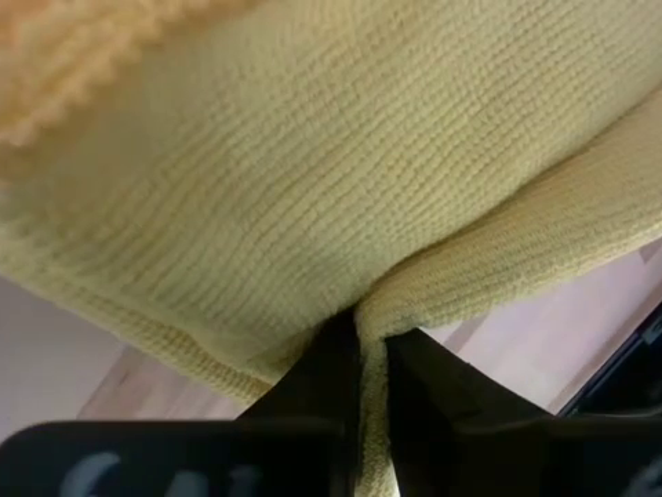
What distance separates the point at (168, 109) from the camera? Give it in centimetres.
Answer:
7.3 centimetres from the camera.
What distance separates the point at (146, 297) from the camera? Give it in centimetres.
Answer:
8.0 centimetres from the camera.
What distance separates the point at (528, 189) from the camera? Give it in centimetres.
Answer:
10.1 centimetres from the camera.
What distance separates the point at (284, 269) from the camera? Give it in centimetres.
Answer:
8.7 centimetres from the camera.
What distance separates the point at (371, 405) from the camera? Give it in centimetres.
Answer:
9.1 centimetres from the camera.
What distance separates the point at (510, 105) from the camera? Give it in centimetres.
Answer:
9.1 centimetres from the camera.
